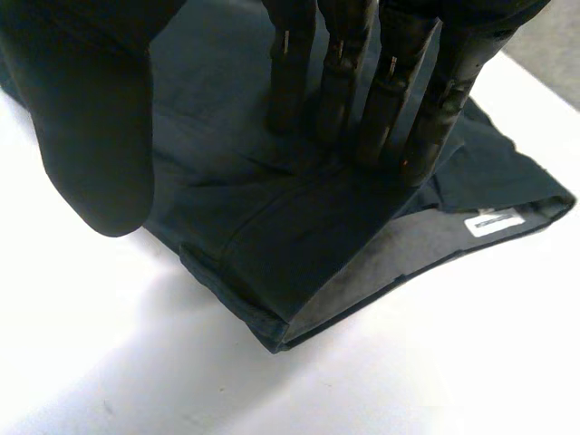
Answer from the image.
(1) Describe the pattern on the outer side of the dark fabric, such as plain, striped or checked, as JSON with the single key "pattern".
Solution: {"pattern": "plain"}
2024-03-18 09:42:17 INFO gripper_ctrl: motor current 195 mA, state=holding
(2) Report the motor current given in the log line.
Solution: 195 mA
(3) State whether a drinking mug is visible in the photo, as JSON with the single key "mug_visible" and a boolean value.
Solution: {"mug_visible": false}
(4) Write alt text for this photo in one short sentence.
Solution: A black robotic hand reaches over dark fabric lying on a white surface.
(5) I want the one farther from the camera, point (493, 166) or point (521, 34).
Solution: point (521, 34)
